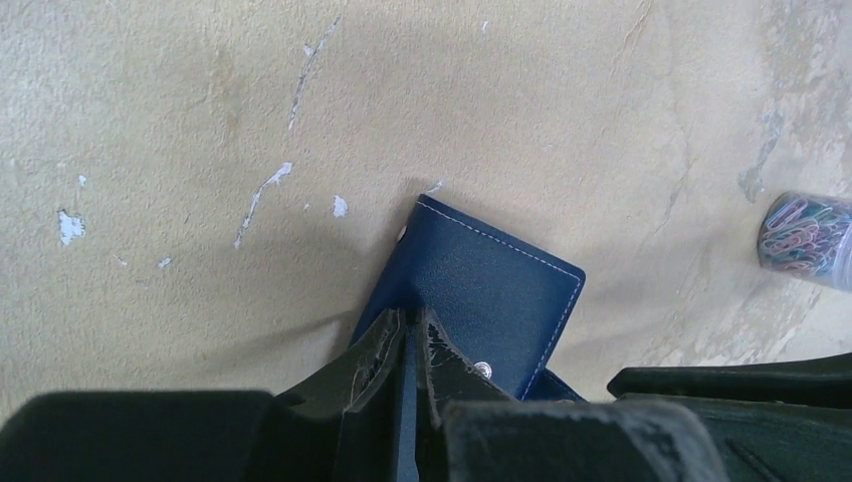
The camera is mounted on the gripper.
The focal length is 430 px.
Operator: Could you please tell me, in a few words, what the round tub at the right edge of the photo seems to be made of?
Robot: Clear plastic
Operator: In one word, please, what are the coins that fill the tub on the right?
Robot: Paperclips
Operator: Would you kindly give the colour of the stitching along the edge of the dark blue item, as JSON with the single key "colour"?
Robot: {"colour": "white"}
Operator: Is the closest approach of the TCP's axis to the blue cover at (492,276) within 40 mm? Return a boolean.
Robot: True
